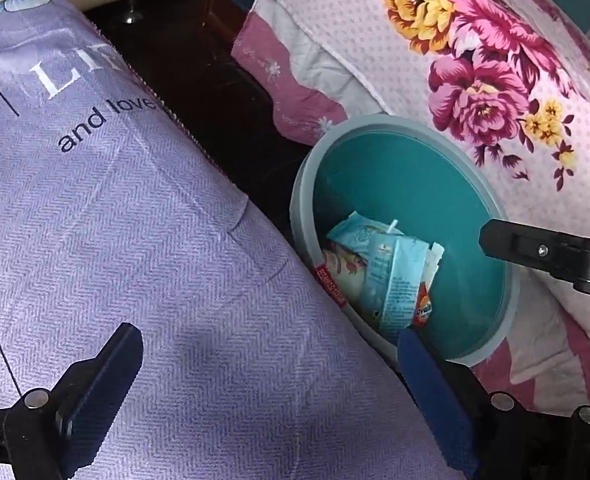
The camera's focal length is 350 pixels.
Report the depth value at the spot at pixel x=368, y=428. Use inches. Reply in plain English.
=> In this image, the depth of the spot at pixel x=368, y=428 is roughly 5.6 inches.
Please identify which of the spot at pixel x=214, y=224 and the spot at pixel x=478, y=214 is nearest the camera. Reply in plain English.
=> Between the spot at pixel x=214, y=224 and the spot at pixel x=478, y=214, the one more in the foreground is the spot at pixel x=214, y=224.
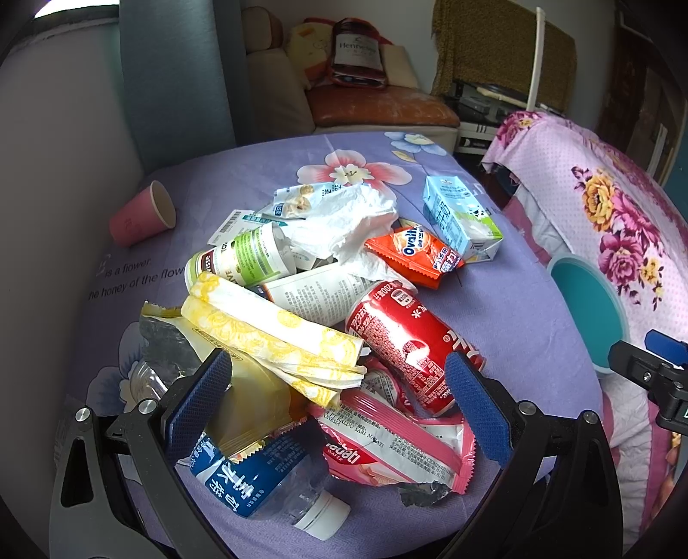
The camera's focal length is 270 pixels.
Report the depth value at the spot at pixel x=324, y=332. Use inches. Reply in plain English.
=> In this image, the depth of the spot at pixel x=324, y=332 is roughly 5.6 inches.
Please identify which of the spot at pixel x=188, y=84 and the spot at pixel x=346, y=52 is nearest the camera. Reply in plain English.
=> Between the spot at pixel x=188, y=84 and the spot at pixel x=346, y=52, the one more in the foreground is the spot at pixel x=188, y=84.
